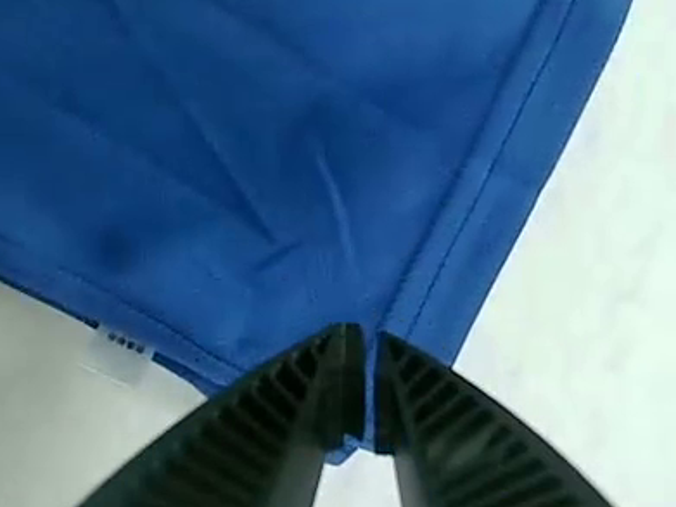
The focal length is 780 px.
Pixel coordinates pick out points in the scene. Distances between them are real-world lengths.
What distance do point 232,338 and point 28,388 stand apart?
0.053 metres

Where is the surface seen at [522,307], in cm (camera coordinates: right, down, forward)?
(4.9, 1.4, 20.3)

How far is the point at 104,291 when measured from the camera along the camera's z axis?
192 mm

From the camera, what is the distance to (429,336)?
19.7 centimetres

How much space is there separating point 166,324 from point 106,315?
14mm

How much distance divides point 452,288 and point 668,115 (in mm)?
76

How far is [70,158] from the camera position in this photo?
7.69 inches

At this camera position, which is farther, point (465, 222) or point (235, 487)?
point (465, 222)

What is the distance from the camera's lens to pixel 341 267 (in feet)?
0.644

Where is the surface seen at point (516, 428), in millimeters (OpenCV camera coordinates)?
(23, 23, 101)

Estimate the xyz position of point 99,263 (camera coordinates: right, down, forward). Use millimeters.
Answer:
(-57, 2, 193)

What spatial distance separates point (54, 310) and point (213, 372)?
0.144 feet

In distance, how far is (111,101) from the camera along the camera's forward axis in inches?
7.75

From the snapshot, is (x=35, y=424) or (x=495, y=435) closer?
(x=495, y=435)

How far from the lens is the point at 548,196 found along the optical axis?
0.204 meters

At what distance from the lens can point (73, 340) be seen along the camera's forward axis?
20.2 cm

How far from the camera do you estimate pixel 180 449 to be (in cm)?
10.0

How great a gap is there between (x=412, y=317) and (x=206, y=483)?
10.8cm

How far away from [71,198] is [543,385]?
12.8 cm

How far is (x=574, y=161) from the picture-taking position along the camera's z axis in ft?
0.668

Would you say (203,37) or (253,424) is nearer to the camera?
(253,424)
